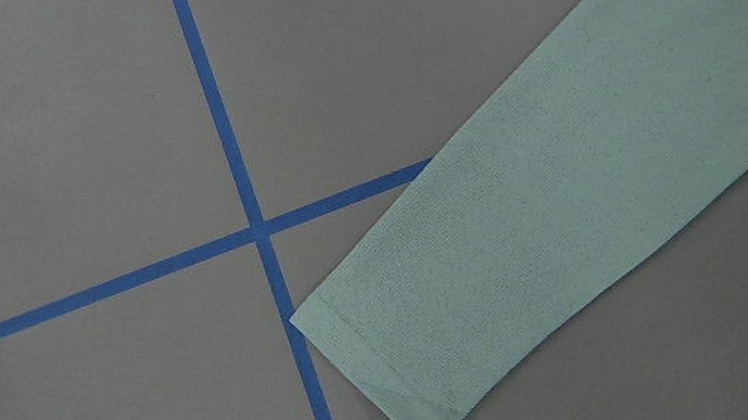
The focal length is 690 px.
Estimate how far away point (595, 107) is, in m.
0.455
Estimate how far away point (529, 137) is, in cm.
45.5
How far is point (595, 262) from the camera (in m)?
0.440
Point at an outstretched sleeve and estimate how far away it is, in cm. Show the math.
Position in the image: (720, 37)
Edge pixels: (556, 29), (725, 187)
Size in the image = √((725 - 556)² + (187 - 29)²) = 231 px
Physical size ≈ 14.7 cm
Distance from the camera = focal length × physical size / size in the image = 690 × 14.7 / 231 = 43.9 cm
